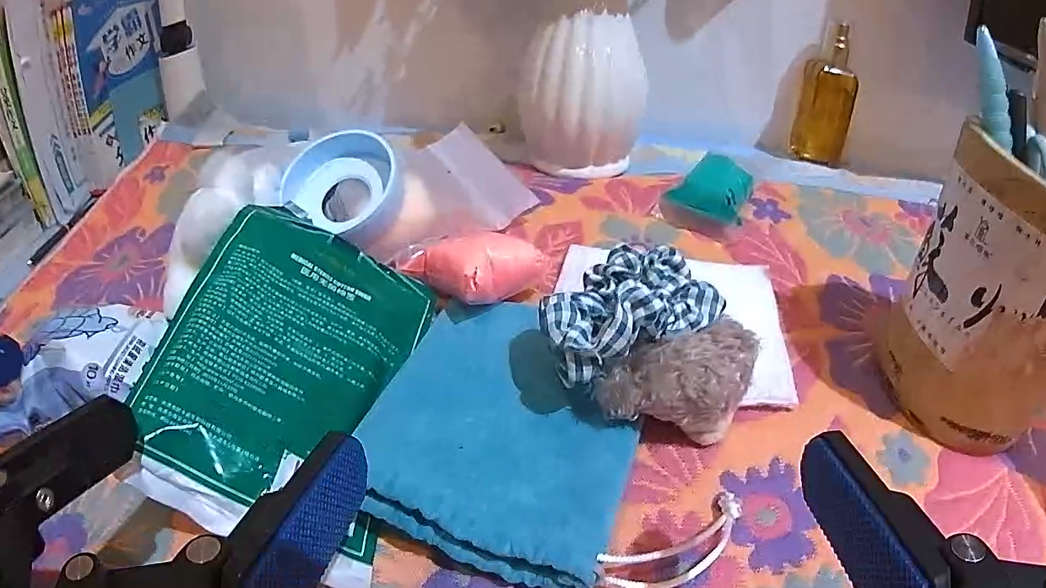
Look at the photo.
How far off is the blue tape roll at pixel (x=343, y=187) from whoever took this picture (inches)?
approx. 10.2 in
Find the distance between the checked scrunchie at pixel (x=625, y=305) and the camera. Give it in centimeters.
approx. 17.8 cm
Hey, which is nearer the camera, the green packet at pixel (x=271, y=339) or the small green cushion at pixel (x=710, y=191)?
the green packet
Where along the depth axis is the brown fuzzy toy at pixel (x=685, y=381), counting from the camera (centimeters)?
approx. 16.6 cm
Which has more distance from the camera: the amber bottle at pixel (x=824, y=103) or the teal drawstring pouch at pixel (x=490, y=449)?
the amber bottle
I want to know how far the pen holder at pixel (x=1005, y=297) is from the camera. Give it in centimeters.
approx. 14.3 cm
